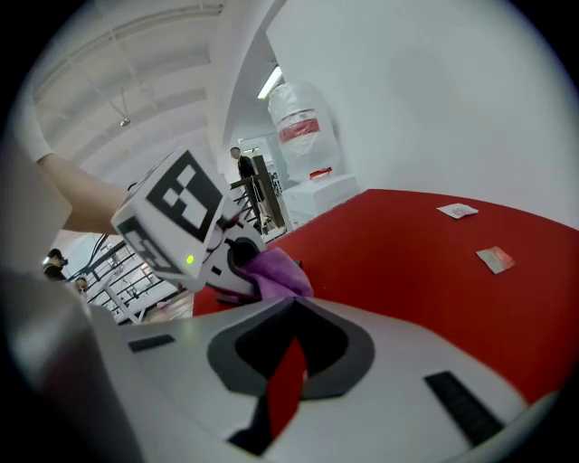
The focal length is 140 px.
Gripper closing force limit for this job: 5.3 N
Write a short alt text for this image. Fisheye view of a red table with small packets, a purple cloth and a marker-covered gripper.
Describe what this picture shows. A wide-angle gripper view shows a red tabletop with two small packets on it, a purple cloth beside another device bearing black-and-white markers, and a large clear water bottle in the background.
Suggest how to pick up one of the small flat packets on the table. Pinch it gently by an edge.
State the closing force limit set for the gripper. 5.3 N
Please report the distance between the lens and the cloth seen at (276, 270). 0.172 m.
